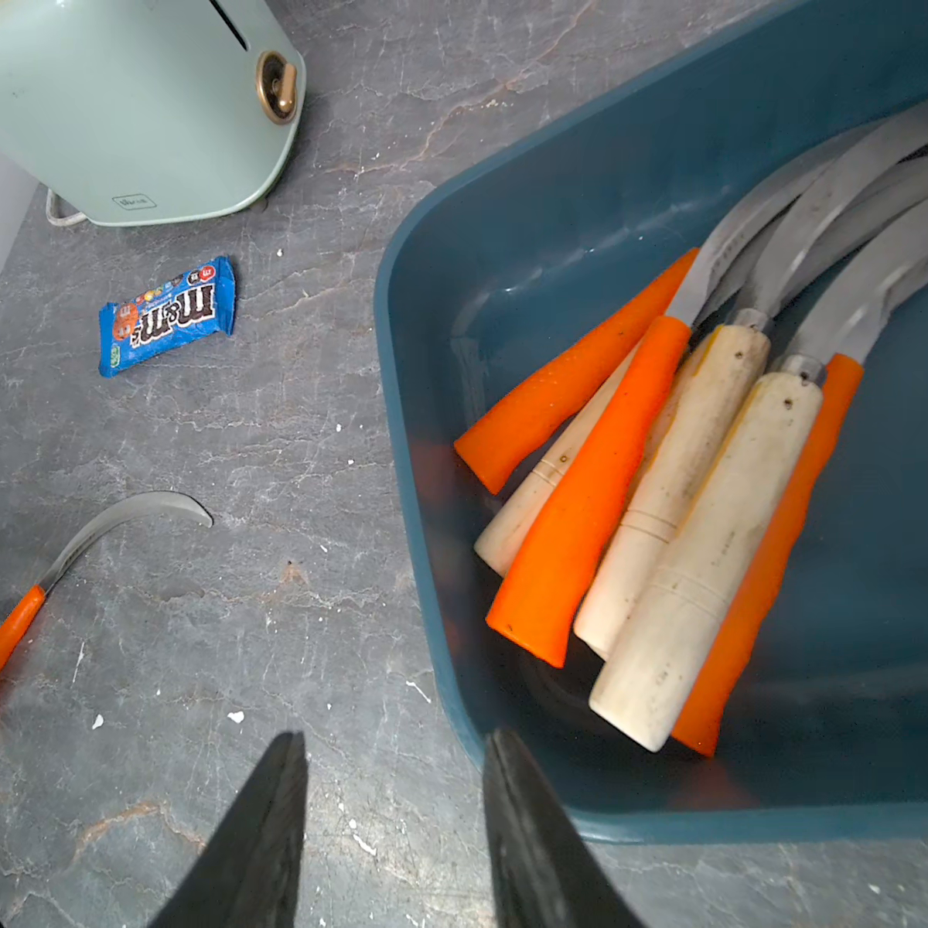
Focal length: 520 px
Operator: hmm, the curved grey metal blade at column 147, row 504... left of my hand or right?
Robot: left
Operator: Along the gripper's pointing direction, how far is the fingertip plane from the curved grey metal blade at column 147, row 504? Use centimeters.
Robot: 25.9 centimeters
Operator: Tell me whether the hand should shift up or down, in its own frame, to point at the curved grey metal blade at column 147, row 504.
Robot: down
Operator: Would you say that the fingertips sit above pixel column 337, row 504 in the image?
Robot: no
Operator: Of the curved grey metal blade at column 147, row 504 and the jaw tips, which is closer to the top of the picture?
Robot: the curved grey metal blade at column 147, row 504
